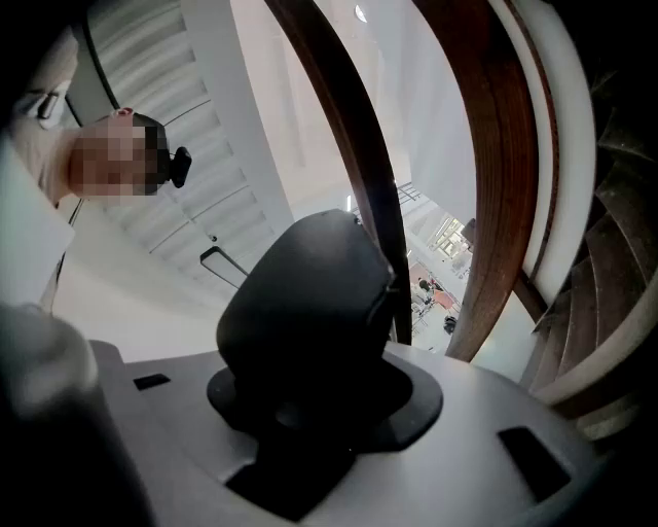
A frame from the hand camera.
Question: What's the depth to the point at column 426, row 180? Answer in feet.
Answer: Maybe 4.6 feet.

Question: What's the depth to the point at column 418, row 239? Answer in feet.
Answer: Maybe 10.7 feet.

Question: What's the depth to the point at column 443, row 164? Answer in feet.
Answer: Maybe 3.6 feet.

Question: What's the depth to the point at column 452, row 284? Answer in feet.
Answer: Maybe 9.0 feet.

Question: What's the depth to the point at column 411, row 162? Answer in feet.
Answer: Maybe 4.6 feet.

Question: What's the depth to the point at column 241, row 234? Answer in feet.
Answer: Maybe 5.0 feet.

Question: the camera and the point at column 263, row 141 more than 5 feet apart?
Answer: No.

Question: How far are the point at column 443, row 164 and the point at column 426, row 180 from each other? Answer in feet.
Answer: Just about 1.0 feet.

